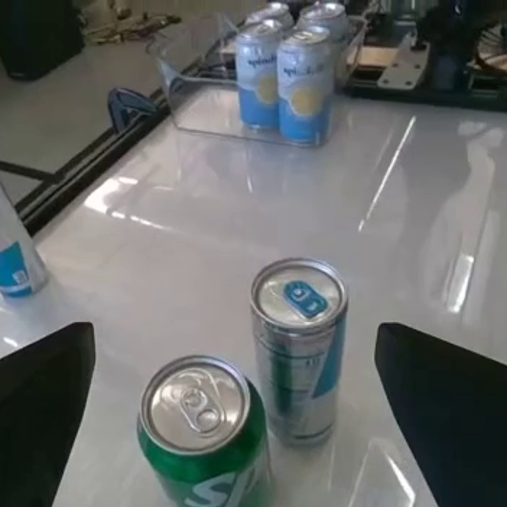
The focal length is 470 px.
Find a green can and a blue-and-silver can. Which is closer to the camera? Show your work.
Green can: at (201, 413), depth ~ 22.2 cm
Blue-and-silver can: at (259, 36), depth ~ 55.8 cm
Comparison: 22.2 < 55.8
Closer: green can
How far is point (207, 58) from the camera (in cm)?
68.5
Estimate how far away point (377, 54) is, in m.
0.735
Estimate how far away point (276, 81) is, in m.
0.571
